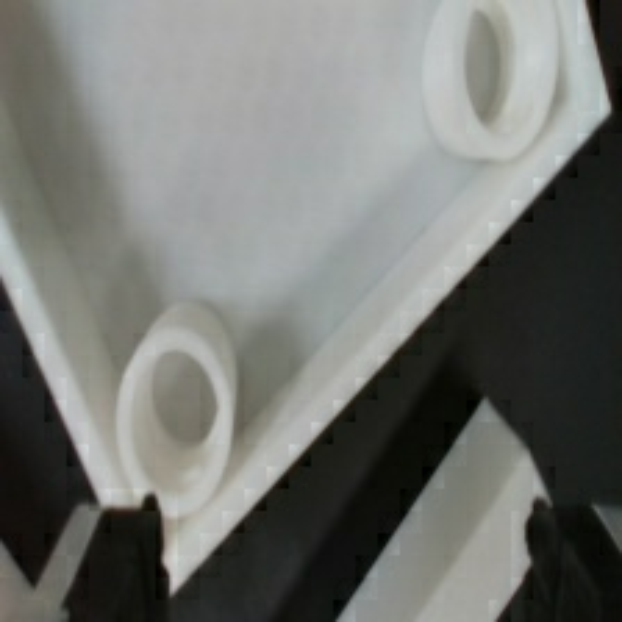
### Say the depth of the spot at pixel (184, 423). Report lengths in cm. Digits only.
15.6

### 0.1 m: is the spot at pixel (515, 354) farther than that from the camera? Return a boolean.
True

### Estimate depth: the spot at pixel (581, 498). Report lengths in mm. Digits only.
181

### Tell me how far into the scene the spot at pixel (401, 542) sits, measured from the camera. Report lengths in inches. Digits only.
6.6

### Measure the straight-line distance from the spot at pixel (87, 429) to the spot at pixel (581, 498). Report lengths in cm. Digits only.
18.5

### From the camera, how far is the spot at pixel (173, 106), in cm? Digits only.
14.4

